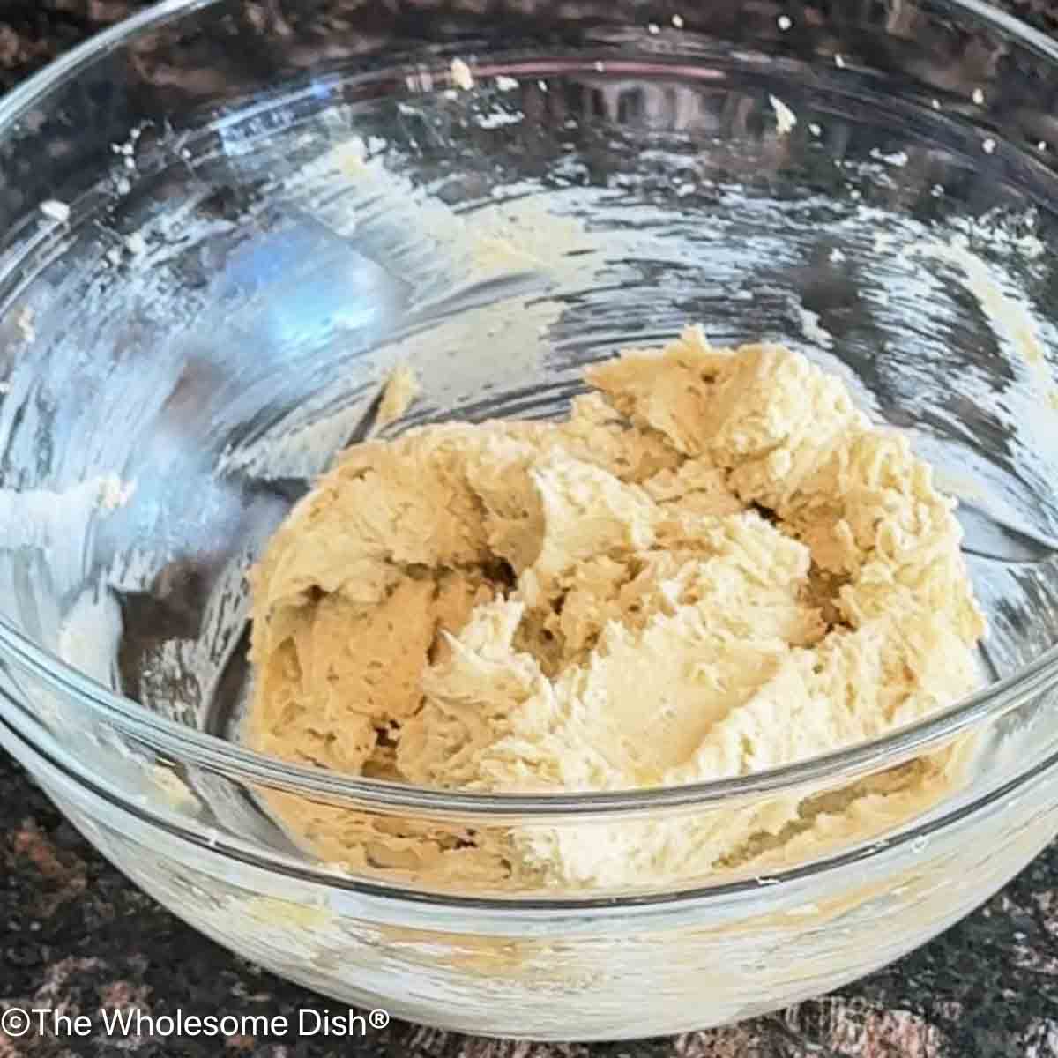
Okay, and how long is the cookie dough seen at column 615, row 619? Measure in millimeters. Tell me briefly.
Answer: Estimated 150 millimetres.
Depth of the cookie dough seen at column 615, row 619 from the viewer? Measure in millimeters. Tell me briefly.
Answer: Roughly 524 millimetres from the viewpoint.
